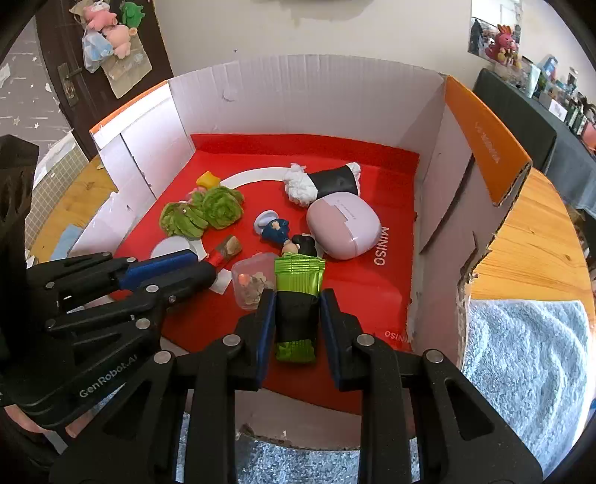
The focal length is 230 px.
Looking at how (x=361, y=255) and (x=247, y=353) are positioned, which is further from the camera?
(x=361, y=255)

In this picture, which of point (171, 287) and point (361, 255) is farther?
point (361, 255)

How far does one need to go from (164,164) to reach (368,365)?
264 mm

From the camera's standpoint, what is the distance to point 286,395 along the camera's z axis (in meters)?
0.101

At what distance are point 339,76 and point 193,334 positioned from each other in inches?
8.59

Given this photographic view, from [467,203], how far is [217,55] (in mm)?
1481

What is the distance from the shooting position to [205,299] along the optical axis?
0.145 metres

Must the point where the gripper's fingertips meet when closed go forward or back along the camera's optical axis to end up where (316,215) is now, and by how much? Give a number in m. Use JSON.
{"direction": "forward", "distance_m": 0.023}

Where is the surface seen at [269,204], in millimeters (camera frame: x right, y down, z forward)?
(-23, -29, 195)

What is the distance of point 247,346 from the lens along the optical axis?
7.6 centimetres

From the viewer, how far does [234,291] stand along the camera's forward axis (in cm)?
14.7

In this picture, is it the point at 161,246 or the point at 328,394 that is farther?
the point at 161,246

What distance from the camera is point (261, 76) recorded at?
16.9cm

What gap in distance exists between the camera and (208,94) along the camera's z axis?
0.192 meters

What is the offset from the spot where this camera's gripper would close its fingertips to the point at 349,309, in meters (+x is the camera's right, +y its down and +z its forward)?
(0.031, 0.006, 0.002)

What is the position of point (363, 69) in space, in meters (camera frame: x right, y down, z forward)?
(0.052, -0.130, 0.138)

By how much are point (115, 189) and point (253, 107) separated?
6.27 inches

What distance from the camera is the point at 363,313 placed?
12.9cm

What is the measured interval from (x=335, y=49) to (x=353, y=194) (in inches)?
44.14

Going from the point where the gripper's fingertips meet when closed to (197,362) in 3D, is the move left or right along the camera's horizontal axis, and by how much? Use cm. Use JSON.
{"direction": "left", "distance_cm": 3.7}

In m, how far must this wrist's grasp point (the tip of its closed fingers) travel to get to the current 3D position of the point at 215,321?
0.056

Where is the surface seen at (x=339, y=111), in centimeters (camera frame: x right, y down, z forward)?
(3.7, -10.9, 17.4)

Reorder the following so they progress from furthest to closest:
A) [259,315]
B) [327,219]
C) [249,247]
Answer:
[249,247]
[327,219]
[259,315]

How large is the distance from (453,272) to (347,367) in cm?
7.2

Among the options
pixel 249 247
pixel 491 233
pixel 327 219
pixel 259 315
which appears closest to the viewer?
pixel 491 233

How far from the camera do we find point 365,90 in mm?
151

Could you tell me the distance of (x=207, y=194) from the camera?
0.172 m
